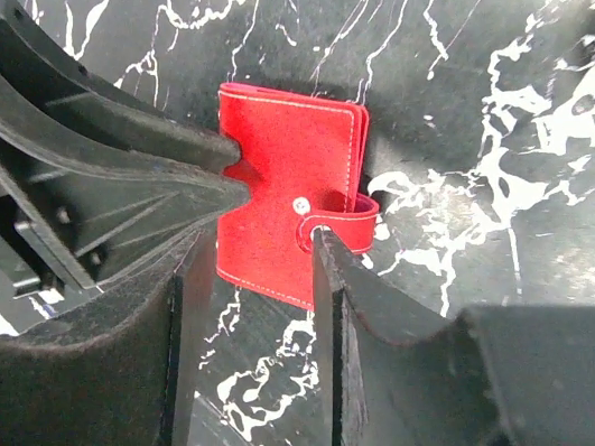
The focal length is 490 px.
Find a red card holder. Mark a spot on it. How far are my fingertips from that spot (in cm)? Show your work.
Where the fingertips would meet: pixel (259, 239), depth ≈ 14.9 cm
Red card holder: pixel (299, 132), depth ≈ 22.1 cm
Forward = object depth − fingertip depth = 22.1 − 14.9 = 7.2 cm
Right of the fingertips ≈ 1.4 cm
Down from the fingertips ≈ -4.0 cm
Straight-line distance = √(forward² + right² + down²) = √(7.2² + 1.4² + (-4.0)²) = 8.4 cm
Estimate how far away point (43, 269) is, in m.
0.19
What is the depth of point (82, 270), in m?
0.20
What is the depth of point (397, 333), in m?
0.07
